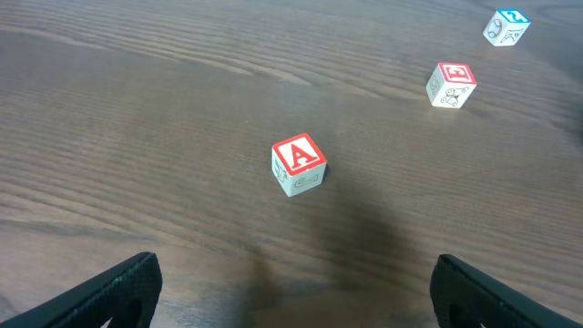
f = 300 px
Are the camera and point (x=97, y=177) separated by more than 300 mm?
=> no
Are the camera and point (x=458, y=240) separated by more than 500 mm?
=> no
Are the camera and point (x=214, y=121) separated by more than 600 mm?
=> no
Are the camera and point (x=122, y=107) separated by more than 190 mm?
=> yes
